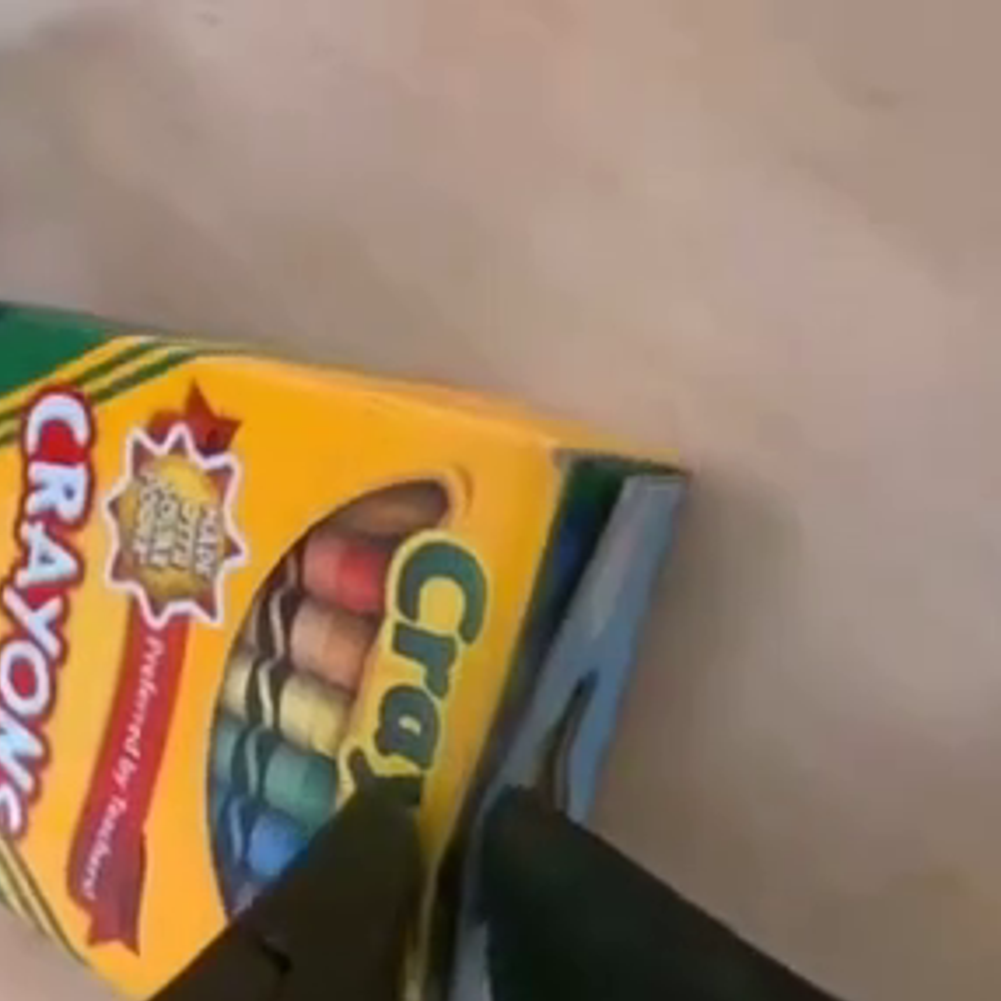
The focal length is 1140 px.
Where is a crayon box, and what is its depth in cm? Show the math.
Location: (250, 558)
Endpoints: (128, 992), (317, 368)
Apparent span = sqrt((317 - 128)^2 + (992 - 368)^2) = 652 px
True span ≈ 7.0 cm
Distance from the camera = focal length * true span / apparent span = 1140 * 7.0 / 652 = 12.2 cm
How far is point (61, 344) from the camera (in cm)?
12.8
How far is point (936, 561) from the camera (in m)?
0.101
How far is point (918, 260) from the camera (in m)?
0.102
